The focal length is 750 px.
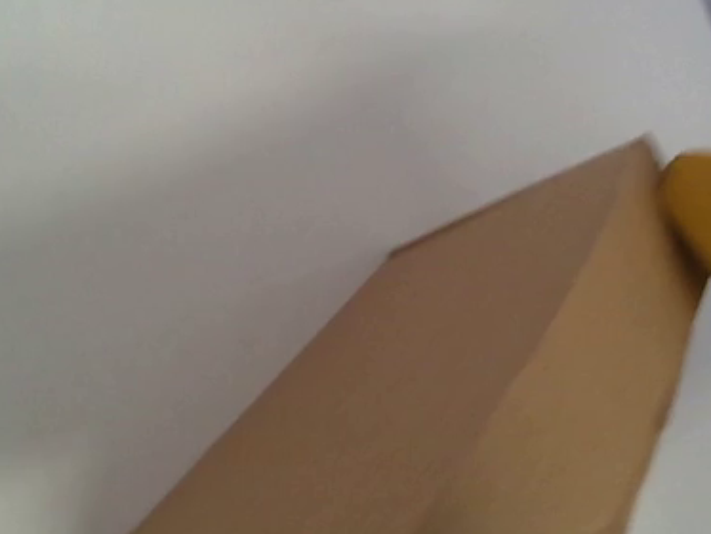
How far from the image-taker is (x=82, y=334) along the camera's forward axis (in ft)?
0.609

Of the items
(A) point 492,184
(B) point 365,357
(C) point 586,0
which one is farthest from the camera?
(C) point 586,0

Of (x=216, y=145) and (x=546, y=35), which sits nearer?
(x=216, y=145)

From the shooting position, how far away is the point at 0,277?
177mm

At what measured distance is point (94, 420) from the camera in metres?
0.181

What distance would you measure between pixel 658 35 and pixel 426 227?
0.302 metres

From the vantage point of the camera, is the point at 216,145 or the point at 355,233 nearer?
the point at 216,145

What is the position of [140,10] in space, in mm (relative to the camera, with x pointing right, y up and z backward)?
(-63, 75, -225)

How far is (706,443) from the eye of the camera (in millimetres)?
386

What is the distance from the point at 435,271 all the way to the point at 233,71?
93mm

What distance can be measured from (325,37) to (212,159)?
3.04 inches

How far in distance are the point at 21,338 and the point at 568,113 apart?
29.3 cm

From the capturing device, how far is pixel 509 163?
0.333m

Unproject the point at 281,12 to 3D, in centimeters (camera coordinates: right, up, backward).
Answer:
(-2.5, 8.8, -26.4)

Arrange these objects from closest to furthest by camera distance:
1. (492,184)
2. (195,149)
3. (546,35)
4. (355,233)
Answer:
(195,149) < (355,233) < (492,184) < (546,35)

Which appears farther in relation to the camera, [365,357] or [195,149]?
[195,149]

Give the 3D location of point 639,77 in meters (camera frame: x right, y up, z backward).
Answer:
(0.171, 0.114, -0.452)

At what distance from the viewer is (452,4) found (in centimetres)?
33.6

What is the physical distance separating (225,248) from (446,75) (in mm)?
146

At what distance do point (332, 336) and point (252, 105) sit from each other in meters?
0.080

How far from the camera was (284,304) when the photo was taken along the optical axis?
229mm

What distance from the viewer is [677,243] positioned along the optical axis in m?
0.196

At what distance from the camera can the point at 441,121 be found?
30.8cm
